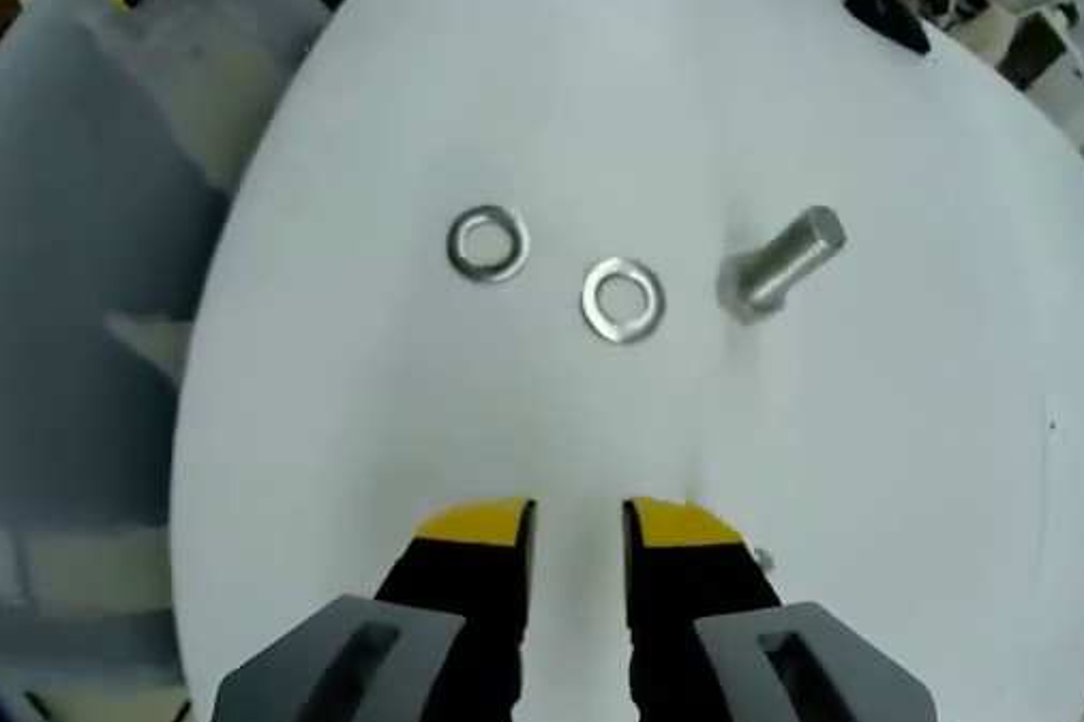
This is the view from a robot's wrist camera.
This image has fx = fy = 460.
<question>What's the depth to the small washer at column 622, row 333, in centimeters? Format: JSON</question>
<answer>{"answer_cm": 19}</answer>
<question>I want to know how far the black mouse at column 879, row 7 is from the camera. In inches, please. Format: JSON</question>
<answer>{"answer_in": 11}</answer>
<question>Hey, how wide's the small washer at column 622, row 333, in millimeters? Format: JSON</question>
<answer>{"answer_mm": 35}</answer>
